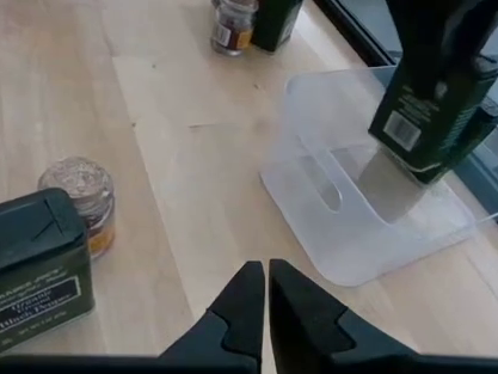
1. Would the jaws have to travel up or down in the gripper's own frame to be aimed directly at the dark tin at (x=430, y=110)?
Up.
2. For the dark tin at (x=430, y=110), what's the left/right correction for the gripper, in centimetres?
13.5 centimetres right.
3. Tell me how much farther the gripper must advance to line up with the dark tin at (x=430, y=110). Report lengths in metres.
About 0.186 metres.
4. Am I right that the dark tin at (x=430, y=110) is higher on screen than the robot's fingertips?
Yes.
